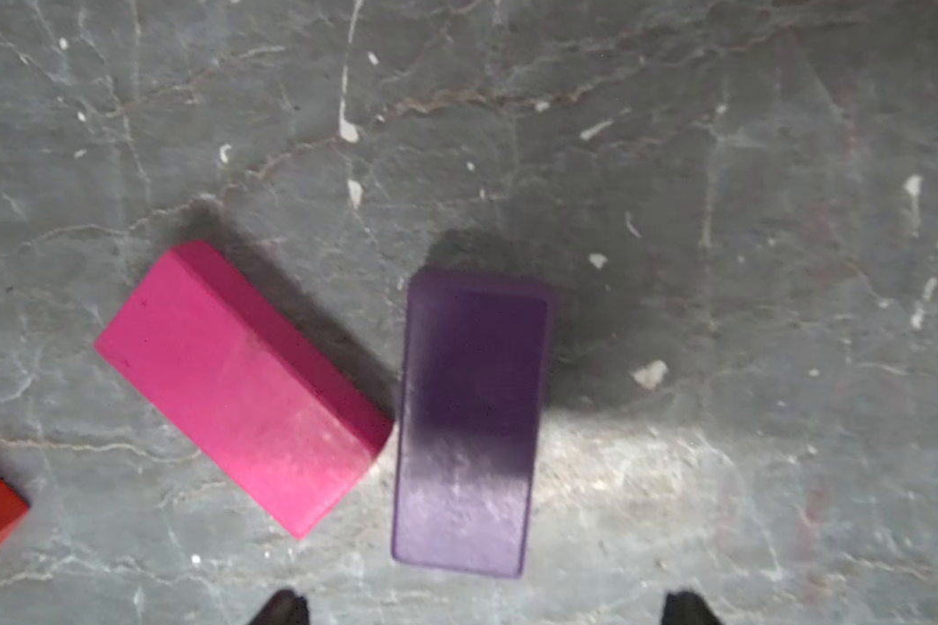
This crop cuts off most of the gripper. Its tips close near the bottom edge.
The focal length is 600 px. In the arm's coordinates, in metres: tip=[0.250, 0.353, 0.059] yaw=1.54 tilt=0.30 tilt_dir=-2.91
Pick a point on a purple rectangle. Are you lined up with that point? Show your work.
Purple rectangle: at (473, 419)
Where the gripper would land: (514, 495)
Offset right in the picture ≈ -0.009 m
Offset up in the picture ≈ 0.017 m
Picture right, in the arm's axes = (cos(yaw), sin(yaw)) = (cos(1.54), sin(1.54)) = (0.031, 1.000)
Picture up, in the arm's axes = (-sin(yaw), cos(yaw)) = (-1.000, 0.031)
Move = offset right · picture right + offset up · picture up = -0.009 · (0.031, 1.000) + 0.017 · (-1.000, 0.031) = (-0.017, -0.008) m
Target = tip + move = (0.250, 0.353) + (-0.017, -0.008) = (0.233, 0.345) m
Distance to move = √((-0.017)² + (-0.008)²) = 0.019 m
Lined up (within 0.02 m)? 0.019 < 0.02, so yes
